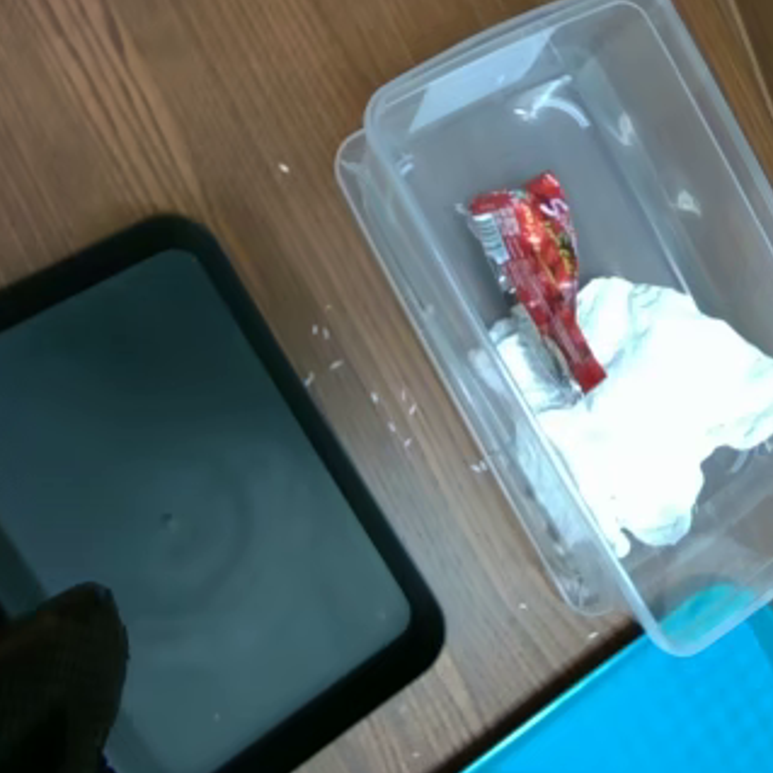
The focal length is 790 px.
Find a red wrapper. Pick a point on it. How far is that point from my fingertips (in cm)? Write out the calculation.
Where the fingertips would meet: at (497, 630), depth ≈ 9.5 cm
Red wrapper: at (519, 216), depth ≈ 46.5 cm
Ahead = object depth - fingertip depth = 46.5 - 9.5 = 37.0 cm
Right of the fingertips ≈ 0.9 cm
Down from the fingertips ≈ -11.3 cm
Total distance = sqrt(ahead^2 + right^2 + down^2) = sqrt(37.0^2 + 0.9^2 + (-11.3)^2) = 38.7 cm
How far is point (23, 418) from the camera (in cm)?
39.1
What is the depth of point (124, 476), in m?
0.404
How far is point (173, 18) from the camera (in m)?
0.435
